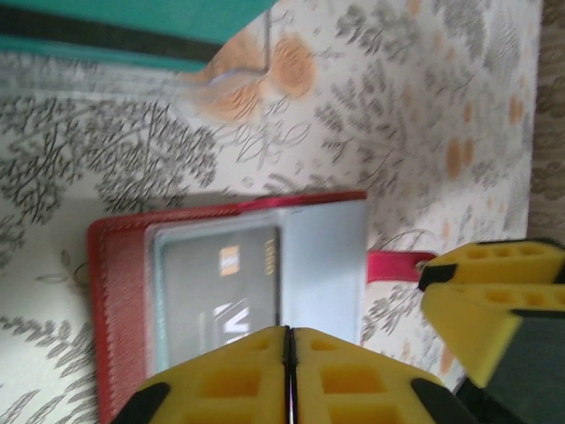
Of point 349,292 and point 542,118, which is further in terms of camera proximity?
point 542,118

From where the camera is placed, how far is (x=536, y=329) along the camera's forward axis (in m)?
0.13

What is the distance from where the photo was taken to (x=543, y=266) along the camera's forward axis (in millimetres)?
160

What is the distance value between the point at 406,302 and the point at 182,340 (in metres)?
0.20

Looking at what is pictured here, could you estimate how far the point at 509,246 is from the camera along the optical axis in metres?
0.17

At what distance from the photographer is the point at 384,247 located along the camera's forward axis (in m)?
0.25

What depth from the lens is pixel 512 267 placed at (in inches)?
6.45

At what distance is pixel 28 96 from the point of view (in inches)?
3.82

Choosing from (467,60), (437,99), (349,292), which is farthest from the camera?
(467,60)

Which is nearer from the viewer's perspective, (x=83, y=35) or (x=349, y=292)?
(x=83, y=35)

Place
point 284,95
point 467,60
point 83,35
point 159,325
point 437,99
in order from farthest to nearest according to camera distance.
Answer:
1. point 467,60
2. point 437,99
3. point 284,95
4. point 159,325
5. point 83,35

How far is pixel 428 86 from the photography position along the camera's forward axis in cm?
27.5

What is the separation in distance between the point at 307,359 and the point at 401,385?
0.74 inches

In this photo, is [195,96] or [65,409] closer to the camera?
[65,409]

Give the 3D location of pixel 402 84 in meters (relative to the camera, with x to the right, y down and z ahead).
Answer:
(0.084, -0.089, 0.245)

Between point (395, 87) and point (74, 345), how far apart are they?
231 mm

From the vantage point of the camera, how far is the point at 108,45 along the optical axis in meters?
0.10

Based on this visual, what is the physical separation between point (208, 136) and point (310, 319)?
0.10 meters

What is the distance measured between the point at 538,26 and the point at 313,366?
0.67m

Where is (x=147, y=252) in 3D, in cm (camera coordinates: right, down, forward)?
(-4.5, 1.3, 11.6)

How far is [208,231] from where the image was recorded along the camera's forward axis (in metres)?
0.13

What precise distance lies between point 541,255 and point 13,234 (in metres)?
0.21

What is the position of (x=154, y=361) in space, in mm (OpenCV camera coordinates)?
(-45, 52, 122)
